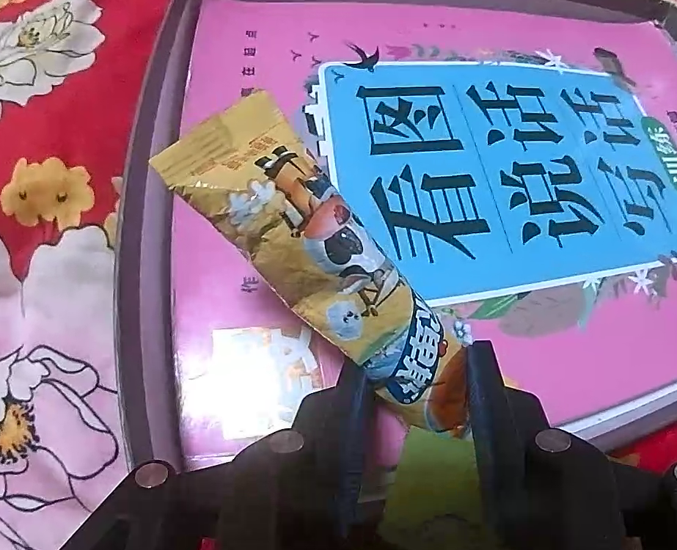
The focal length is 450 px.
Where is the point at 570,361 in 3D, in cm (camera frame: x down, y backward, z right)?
(3.1, -13.6, 7.6)

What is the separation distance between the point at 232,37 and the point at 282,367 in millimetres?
149

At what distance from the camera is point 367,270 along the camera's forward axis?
10.1cm

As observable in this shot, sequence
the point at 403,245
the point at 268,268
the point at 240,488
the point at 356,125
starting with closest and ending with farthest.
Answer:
the point at 240,488, the point at 268,268, the point at 403,245, the point at 356,125

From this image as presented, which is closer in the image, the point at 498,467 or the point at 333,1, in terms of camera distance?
the point at 498,467

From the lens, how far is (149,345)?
120 mm

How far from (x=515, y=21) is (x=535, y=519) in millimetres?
242

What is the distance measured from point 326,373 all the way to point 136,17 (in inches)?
7.94

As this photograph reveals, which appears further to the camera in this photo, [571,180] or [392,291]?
[571,180]

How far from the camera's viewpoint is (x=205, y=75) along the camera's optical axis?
176 mm

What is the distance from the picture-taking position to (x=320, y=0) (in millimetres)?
200

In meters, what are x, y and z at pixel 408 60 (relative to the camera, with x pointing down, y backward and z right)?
(-0.099, -0.190, 0.030)

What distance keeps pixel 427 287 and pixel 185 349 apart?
0.080m

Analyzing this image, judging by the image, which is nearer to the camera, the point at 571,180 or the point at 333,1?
the point at 571,180

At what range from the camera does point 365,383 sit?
0.340ft

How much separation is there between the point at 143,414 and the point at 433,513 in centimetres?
7.4

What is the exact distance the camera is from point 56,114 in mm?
152

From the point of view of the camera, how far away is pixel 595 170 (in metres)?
0.169

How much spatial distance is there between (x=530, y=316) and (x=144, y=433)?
12.4cm

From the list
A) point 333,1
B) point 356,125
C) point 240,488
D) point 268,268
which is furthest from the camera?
point 333,1

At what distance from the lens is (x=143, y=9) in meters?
0.198

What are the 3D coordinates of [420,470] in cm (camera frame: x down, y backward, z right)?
(4.1, -8.8, 1.6)

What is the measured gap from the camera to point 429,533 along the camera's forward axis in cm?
8.7
